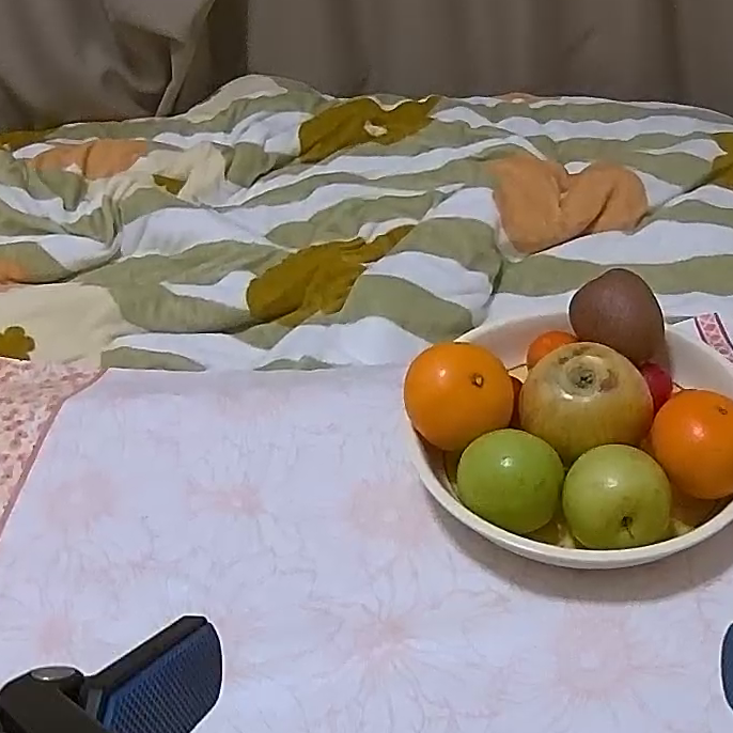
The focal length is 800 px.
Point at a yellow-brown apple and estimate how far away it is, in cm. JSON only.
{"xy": [586, 402], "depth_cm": 40.2}
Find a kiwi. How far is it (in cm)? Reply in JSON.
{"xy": [618, 316], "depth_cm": 45.4}
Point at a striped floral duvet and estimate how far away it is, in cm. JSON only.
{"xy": [242, 228], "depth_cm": 99.7}
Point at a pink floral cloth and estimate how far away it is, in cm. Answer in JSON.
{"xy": [284, 548], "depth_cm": 41.5}
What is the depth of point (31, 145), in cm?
114.8
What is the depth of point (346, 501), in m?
0.437
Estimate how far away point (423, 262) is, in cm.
86.9
